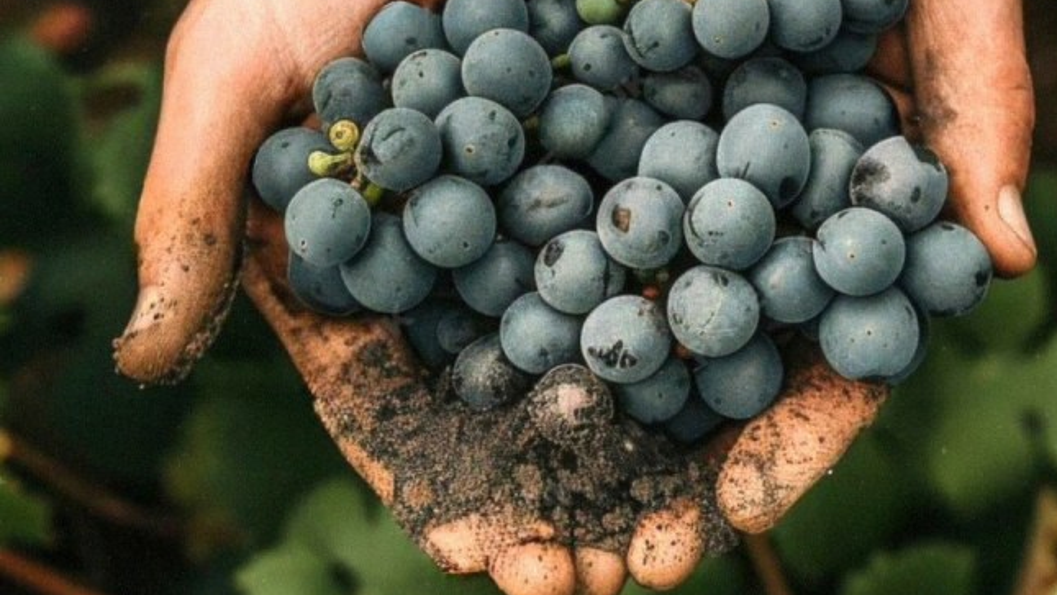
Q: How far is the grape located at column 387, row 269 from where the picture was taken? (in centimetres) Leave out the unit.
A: 29.9
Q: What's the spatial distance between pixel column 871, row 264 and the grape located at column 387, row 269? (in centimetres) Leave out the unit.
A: 7.5
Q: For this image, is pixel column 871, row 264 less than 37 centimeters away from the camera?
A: Yes.
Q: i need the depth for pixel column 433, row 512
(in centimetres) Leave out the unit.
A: 30.1
